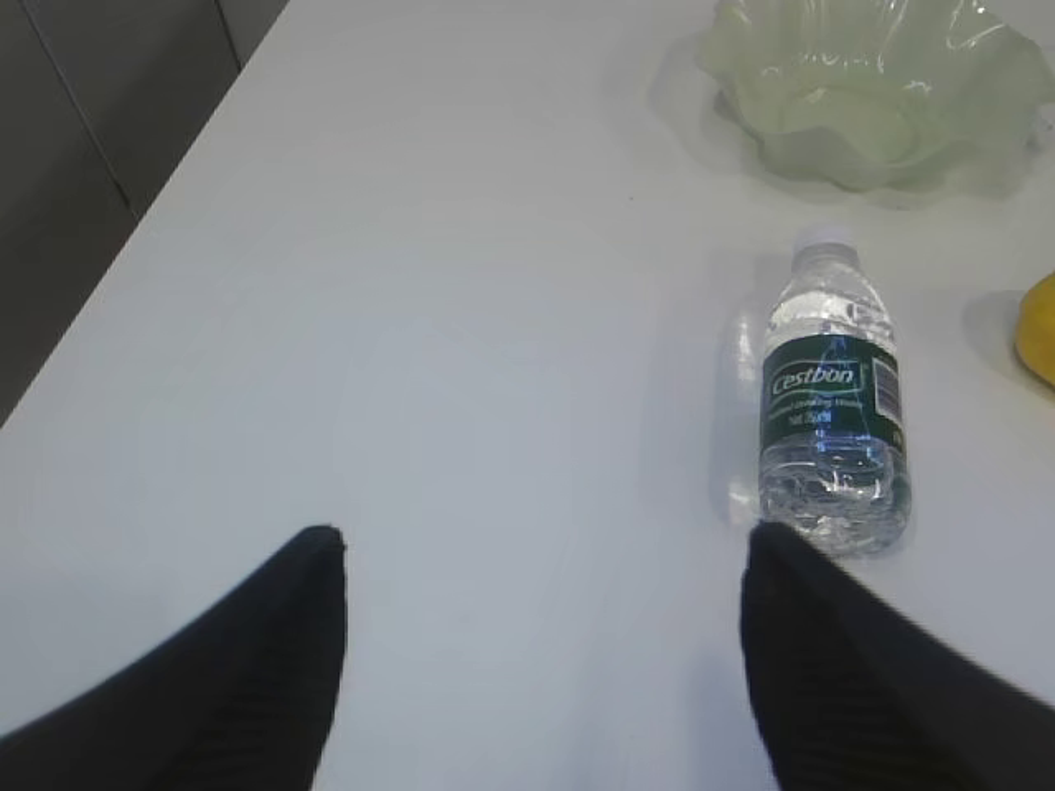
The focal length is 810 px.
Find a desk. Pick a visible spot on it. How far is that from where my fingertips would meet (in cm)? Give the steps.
Where the fingertips would meet: at (542, 582), depth ≈ 12.0 cm
Desk: at (447, 330), depth ≈ 44.4 cm
Ahead = object depth - fingertip depth = 44.4 - 12.0 = 32.4 cm
Right of the fingertips ≈ -4.6 cm
Down from the fingertips ≈ -5.3 cm
Straight-line distance = √(ahead² + right² + down²) = √(32.4² + (-4.6)² + (-5.3)²) = 33.2 cm
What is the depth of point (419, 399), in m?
0.41
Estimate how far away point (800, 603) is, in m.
0.10
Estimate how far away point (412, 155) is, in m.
0.54
